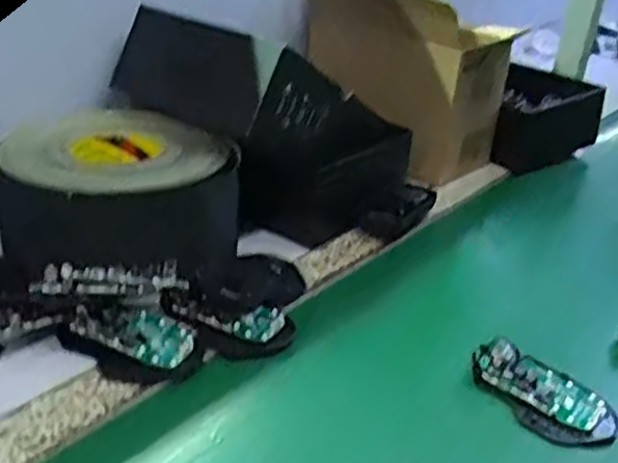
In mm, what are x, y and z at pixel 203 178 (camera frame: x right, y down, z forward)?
(-90, -46, 649)

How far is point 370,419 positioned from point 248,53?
32.5cm

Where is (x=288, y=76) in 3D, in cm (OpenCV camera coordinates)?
(-1.8, -13.5, 65.9)

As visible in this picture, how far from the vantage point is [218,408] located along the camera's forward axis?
54.6 centimetres

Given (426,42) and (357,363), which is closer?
(357,363)

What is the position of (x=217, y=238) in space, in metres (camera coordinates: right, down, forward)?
(-0.082, 0.006, 0.688)

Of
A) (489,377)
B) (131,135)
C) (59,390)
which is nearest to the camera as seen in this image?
(59,390)

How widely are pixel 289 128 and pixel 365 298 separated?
0.560ft

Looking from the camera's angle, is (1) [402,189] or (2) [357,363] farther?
(1) [402,189]

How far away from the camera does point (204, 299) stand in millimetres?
622

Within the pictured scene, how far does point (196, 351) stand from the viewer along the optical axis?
0.581 m

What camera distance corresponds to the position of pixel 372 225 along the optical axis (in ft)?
2.593

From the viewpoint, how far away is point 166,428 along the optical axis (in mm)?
524

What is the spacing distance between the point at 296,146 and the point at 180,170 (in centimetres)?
12.0

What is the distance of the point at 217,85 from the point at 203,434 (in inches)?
11.62

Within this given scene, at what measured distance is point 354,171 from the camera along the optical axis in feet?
2.483

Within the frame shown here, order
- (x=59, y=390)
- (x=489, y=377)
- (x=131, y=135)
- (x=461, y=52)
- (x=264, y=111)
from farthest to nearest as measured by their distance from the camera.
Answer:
(x=461, y=52)
(x=131, y=135)
(x=264, y=111)
(x=489, y=377)
(x=59, y=390)

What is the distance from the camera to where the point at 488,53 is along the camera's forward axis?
32.21 inches

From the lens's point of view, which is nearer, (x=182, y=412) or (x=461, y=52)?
(x=182, y=412)

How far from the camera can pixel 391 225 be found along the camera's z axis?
80.0 cm

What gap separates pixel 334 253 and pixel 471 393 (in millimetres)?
209

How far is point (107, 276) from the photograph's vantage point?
0.594 meters

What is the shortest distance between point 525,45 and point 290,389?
0.987 meters
